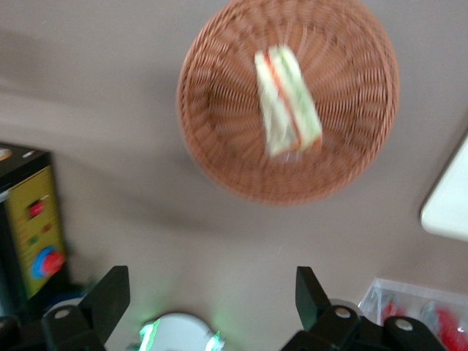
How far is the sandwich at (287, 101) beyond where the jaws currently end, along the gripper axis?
19.1 centimeters
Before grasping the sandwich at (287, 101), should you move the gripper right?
yep
